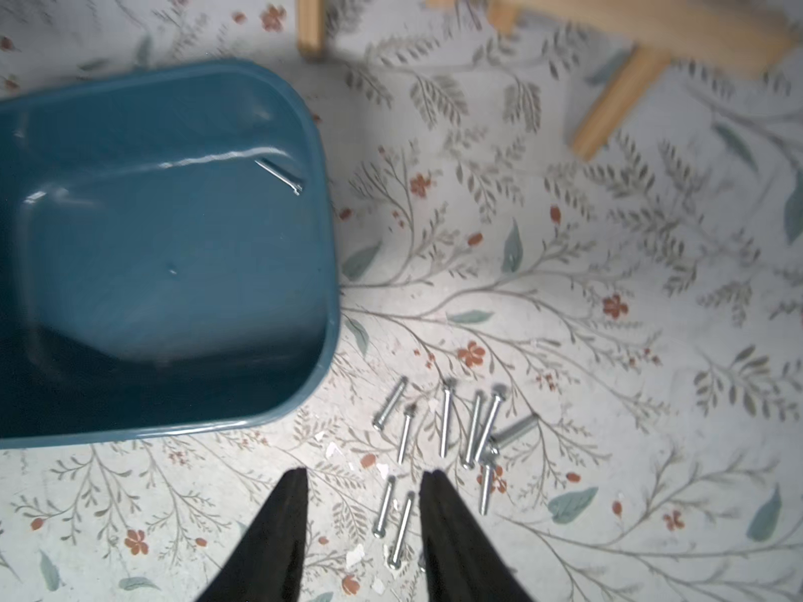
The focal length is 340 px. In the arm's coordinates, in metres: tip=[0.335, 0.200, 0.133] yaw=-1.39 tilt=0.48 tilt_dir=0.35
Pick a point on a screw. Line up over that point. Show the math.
Screw: at (379, 419)
Going straight down, the gripper lands at: (388, 379)
Error right in the image: about -0.005 m
Error up in the image: about -0.023 m
Image right, in the arm's axes = (cos(yaw), sin(yaw)) = (cos(-1.39), sin(-1.39)) = (0.180, -0.984)
Image up, in the arm's axes = (-sin(yaw), cos(yaw)) = (0.984, 0.180)
Move = error right * image right + error up * image up = -0.005 * (0.180, -0.984) + (-0.023) * (0.984, 0.180) = (-0.024, 0.001) m
New position = tip + move = (0.335, 0.200) + (-0.024, 0.001) = (0.311, 0.201) m
Length of the move = sqrt((-0.024)^2 + 0.001^2) = 0.024 m
Already lined up (within 0.02 m)? 0.024 >= 0.02, so no
